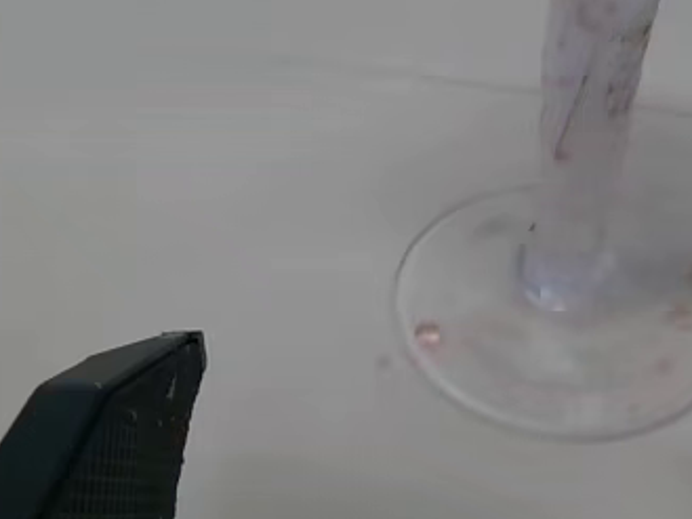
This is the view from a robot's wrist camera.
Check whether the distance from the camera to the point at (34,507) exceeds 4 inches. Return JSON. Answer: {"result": false}
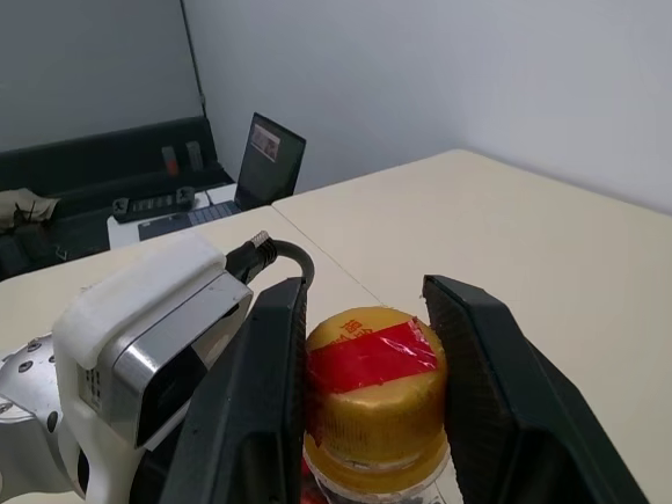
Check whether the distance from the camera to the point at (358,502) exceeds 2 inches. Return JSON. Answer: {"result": true}
